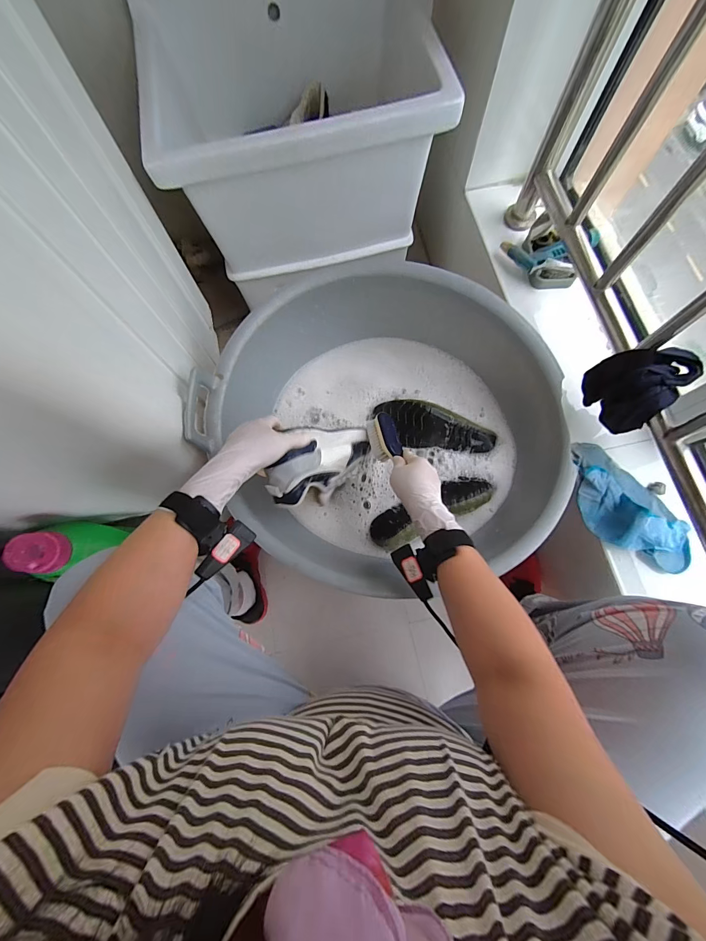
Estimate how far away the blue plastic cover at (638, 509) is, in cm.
53.8
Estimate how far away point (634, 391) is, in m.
0.475
